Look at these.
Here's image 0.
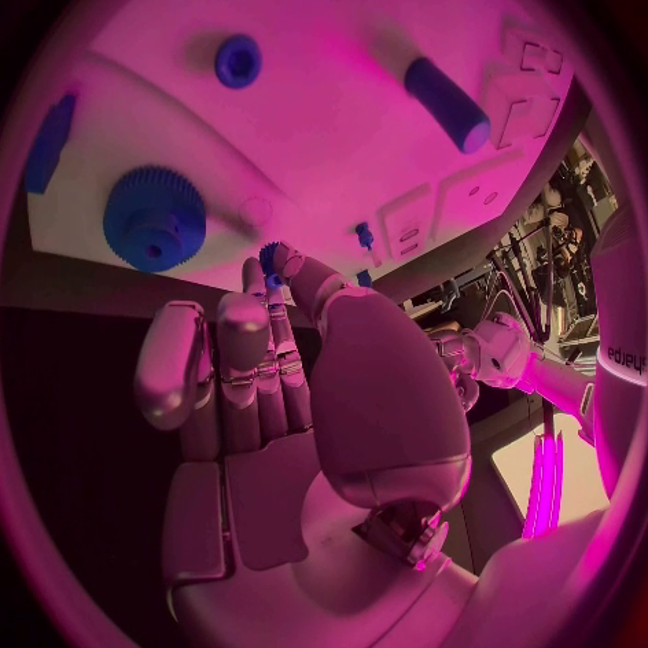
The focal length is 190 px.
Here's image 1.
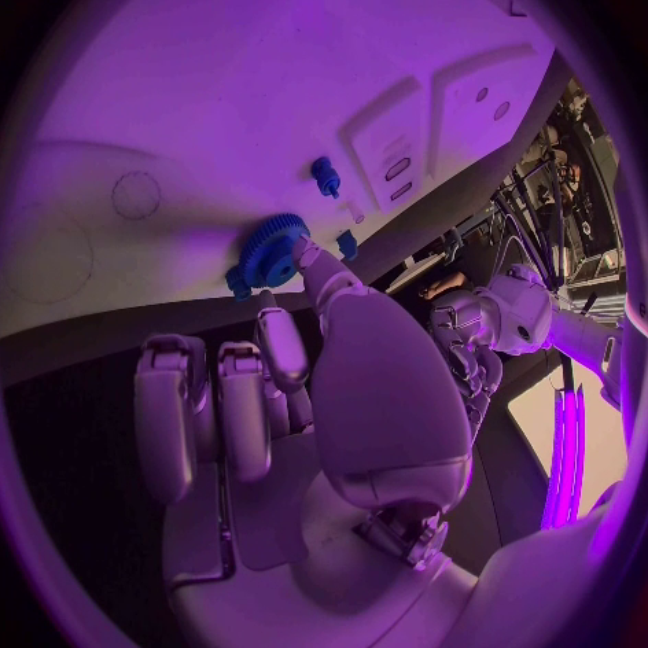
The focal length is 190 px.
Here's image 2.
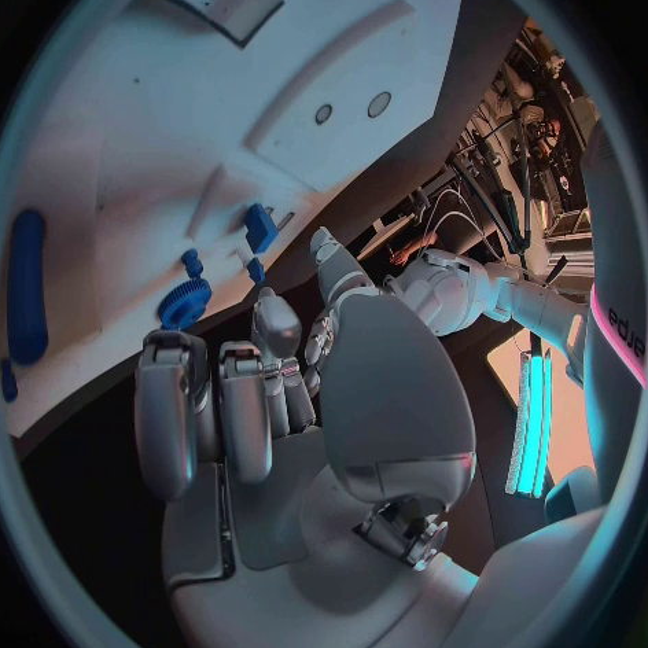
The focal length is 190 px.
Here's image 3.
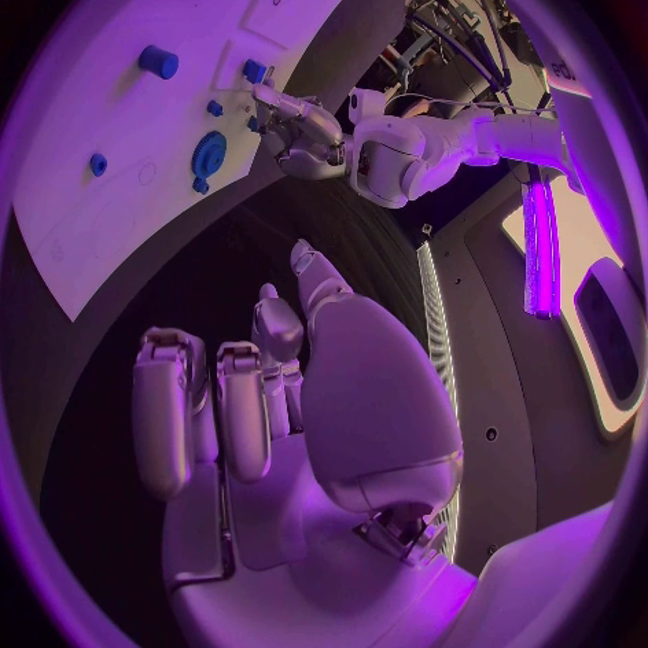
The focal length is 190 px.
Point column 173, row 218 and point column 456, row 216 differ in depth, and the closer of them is point column 173, row 218.
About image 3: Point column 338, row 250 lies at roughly 1.18 m from the camera.
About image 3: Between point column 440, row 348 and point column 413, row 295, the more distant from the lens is point column 413, row 295.
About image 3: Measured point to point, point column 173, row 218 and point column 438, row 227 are 3.07 m apart.
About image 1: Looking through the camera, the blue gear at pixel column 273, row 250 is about 0.13 m away.
